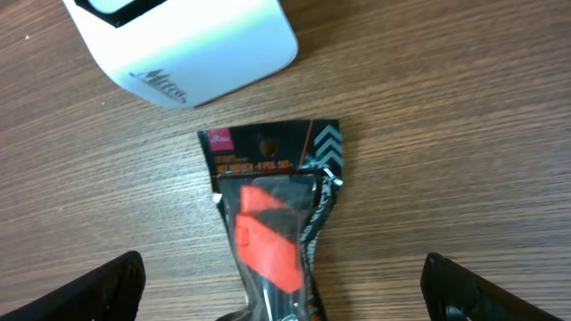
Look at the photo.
the surface at (443, 118) depth value = 15.0 cm
the surface at (547, 125) distance to camera = 13.8 cm
the surface at (122, 43) vs the surface at (359, 68) farther = the surface at (359, 68)
proximity winner the surface at (236, 303) vs the surface at (566, 203) = the surface at (566, 203)
the surface at (550, 104) depth = 13.7 cm
